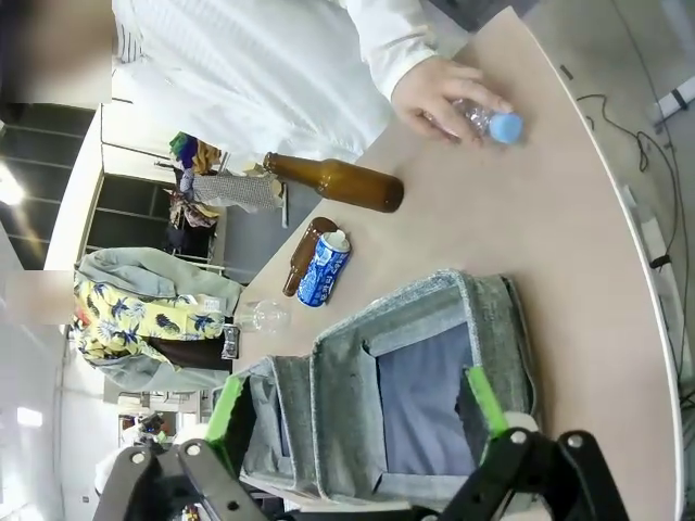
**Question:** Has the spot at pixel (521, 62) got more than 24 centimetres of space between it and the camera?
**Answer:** yes

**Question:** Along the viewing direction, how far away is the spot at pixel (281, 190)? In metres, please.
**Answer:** The depth is 3.425 metres.

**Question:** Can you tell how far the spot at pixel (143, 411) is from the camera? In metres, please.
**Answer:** That's 4.489 metres.

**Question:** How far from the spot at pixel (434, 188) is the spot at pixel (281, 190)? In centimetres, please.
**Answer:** The distance is about 308.9 centimetres.

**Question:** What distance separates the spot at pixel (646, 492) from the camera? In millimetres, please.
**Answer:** Maybe 194 millimetres.

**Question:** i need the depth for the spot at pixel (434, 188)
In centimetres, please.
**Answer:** 47.6 centimetres, roughly.

